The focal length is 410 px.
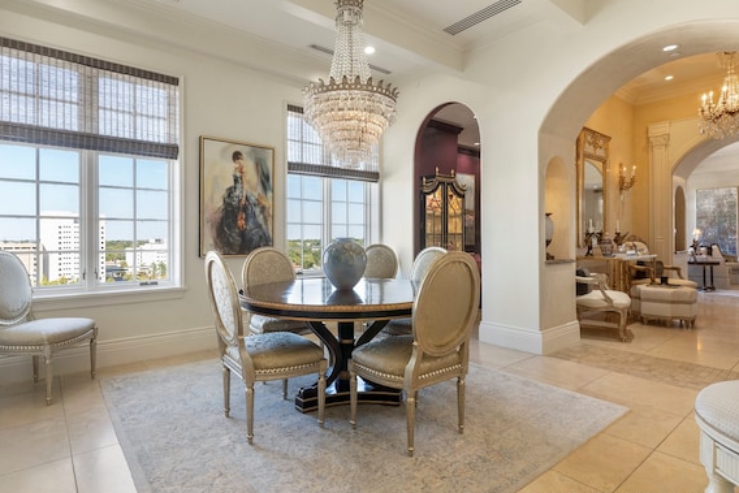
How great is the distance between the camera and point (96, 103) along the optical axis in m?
3.54

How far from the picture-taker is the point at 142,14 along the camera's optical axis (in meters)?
3.65

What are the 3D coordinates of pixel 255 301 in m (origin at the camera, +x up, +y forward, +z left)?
(-0.34, 2.54, 0.72)

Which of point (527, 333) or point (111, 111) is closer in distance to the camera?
point (111, 111)

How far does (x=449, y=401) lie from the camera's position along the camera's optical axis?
295 cm

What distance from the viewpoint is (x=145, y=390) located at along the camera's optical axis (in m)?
3.06

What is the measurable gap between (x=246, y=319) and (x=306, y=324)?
106cm

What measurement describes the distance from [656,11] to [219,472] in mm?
4577

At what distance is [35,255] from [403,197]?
4097mm

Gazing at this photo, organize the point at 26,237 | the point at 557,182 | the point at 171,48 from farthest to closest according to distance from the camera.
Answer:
the point at 557,182
the point at 171,48
the point at 26,237

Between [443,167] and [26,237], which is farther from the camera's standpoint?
[443,167]

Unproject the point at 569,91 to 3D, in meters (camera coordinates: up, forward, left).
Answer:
(1.50, 4.00, -1.92)

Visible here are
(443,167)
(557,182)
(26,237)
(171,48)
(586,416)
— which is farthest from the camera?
(443,167)

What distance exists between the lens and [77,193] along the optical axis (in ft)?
11.6

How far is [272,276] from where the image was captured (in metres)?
3.64

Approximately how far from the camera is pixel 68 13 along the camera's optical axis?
3331 mm

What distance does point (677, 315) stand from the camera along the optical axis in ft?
17.5

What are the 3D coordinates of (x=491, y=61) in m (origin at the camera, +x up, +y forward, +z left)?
(2.06, 4.54, -1.34)

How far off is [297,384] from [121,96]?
10.1 feet

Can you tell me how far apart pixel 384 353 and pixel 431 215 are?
349cm

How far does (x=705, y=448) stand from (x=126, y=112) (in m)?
4.56

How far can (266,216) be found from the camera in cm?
461

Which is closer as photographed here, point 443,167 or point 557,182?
point 557,182
